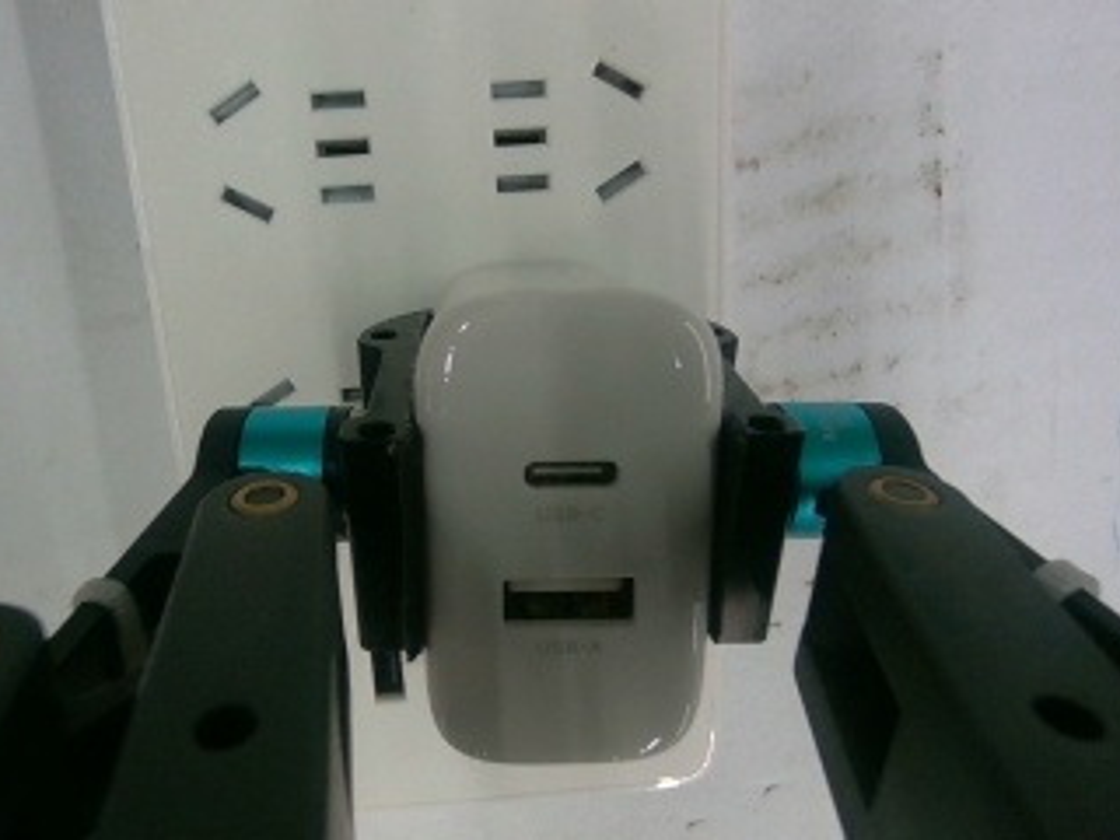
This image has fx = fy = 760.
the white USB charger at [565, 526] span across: 1.2 in.
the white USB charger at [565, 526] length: 2.2 in.
